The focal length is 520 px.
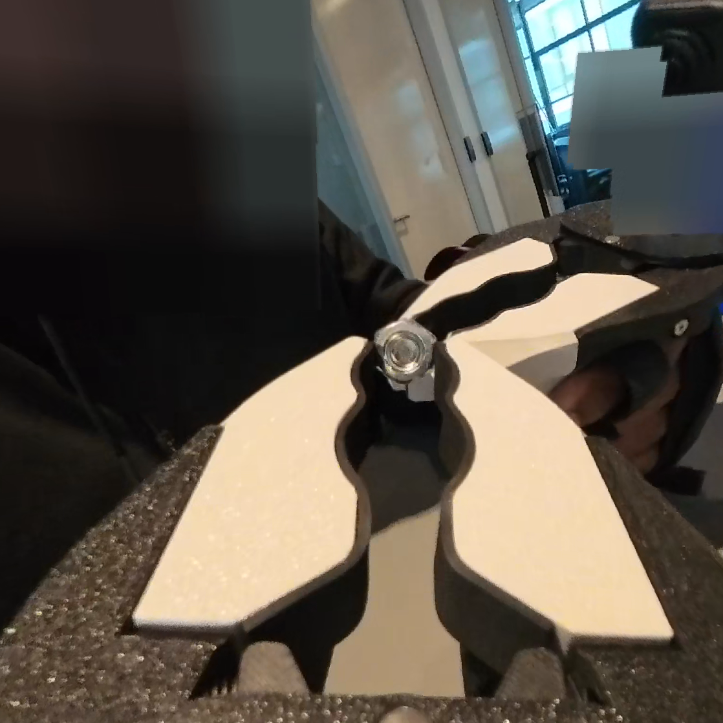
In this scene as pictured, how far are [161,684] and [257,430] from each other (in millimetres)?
43

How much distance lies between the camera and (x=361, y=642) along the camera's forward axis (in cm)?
24.5

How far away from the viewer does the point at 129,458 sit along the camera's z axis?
310 mm

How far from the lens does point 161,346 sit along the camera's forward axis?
0.340 meters

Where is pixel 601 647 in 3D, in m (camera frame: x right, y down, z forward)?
(0.028, 0.033, 0.057)

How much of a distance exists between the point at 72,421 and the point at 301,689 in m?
0.285

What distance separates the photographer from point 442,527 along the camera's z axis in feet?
0.238

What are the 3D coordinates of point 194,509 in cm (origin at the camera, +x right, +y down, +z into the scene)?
(-2.4, 2.2, 7.8)

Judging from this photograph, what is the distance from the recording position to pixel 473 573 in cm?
6.6

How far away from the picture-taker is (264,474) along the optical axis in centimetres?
8.3

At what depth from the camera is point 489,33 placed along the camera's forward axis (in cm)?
379.7

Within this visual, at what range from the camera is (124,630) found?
6.3 centimetres

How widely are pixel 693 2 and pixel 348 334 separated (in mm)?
334

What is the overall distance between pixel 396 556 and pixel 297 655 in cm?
23.8

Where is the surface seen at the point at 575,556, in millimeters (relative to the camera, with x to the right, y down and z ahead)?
(29, 27, 67)

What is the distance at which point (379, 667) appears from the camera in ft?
0.745
